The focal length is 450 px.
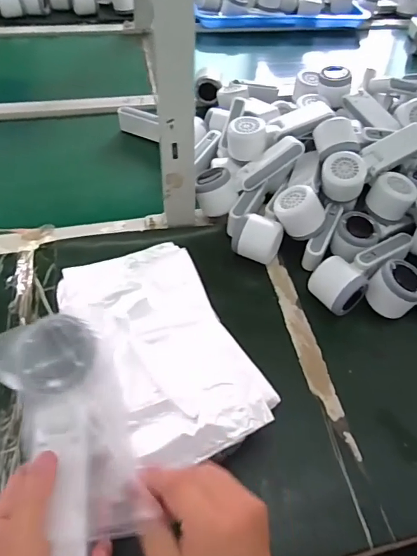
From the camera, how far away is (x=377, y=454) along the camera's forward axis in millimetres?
470

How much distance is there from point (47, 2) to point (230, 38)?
45.8 cm

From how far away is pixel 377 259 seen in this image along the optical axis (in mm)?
560

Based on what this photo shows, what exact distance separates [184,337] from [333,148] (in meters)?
0.336

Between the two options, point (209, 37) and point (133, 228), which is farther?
point (209, 37)

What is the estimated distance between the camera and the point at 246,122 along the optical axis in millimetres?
635

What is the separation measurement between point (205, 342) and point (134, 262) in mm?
128

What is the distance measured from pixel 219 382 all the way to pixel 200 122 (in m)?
0.464

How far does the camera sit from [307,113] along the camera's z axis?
25.59 inches

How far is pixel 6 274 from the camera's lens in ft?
1.950

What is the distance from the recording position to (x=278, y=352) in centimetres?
53.2

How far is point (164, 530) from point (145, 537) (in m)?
0.014

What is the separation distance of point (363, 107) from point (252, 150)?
0.207 meters

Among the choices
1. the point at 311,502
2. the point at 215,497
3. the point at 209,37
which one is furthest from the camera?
the point at 209,37

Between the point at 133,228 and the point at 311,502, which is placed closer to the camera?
the point at 311,502

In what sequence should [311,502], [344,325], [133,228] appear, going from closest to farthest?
[311,502]
[344,325]
[133,228]

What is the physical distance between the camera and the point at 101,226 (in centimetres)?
66.7

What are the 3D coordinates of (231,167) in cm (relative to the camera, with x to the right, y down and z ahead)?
(3.6, -16.6, 65.6)

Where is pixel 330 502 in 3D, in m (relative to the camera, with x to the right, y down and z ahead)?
(0.117, 0.209, 0.450)

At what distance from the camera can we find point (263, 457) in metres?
0.463

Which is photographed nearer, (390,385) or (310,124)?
(390,385)

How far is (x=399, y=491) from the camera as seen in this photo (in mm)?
453

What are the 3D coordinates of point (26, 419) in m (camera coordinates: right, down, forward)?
(-0.132, 0.101, 0.359)
